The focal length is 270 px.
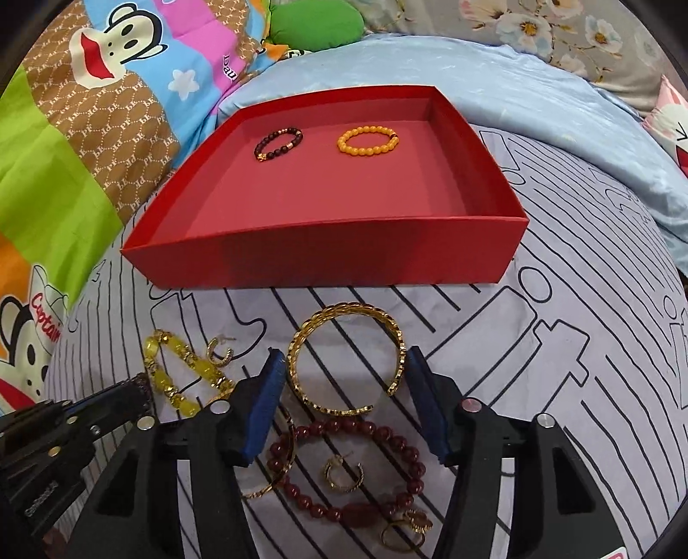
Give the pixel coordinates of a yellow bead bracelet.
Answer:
(180, 379)

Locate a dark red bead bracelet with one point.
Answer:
[348, 468]

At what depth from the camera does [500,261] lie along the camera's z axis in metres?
0.12

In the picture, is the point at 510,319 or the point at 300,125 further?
the point at 300,125

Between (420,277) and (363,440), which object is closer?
(363,440)

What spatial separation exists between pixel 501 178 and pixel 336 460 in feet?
0.53

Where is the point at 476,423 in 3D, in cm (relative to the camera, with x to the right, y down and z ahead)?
(3.9, 4.0, 6.5)

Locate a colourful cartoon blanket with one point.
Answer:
[86, 128]

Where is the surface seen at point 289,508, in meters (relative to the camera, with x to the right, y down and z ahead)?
(-0.026, 0.103, 0.092)

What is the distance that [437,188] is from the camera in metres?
0.19

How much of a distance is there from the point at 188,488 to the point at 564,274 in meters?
0.27

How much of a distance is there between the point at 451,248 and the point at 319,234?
60mm

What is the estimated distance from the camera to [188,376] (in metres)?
0.14

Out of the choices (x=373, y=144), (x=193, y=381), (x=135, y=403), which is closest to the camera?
(x=135, y=403)

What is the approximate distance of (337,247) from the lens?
12.0cm

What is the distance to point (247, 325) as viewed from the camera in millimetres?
147

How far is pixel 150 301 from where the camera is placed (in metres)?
0.17

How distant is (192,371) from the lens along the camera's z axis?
0.14 meters

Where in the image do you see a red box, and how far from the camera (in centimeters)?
(326, 254), 12.5 centimeters

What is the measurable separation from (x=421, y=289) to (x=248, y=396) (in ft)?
0.34

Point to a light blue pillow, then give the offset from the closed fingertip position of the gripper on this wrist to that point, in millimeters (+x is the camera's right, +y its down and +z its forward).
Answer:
[537,99], offset (300, -335, 124)

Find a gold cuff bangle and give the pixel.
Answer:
[346,359]

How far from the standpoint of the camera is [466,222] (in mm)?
99
